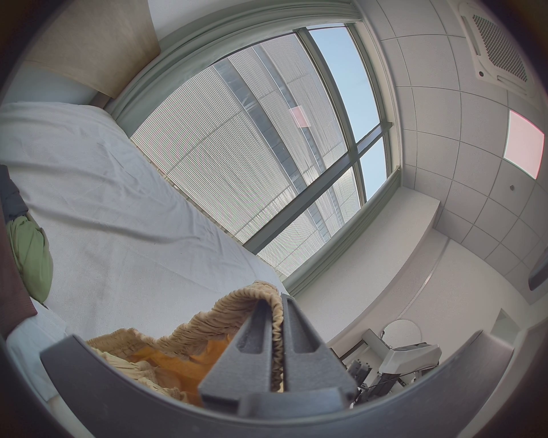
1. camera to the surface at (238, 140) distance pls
1.0 meters
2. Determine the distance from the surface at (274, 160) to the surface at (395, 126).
2.0 meters
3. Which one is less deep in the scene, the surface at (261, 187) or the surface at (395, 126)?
the surface at (261, 187)
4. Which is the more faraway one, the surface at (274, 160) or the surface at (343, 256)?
the surface at (343, 256)
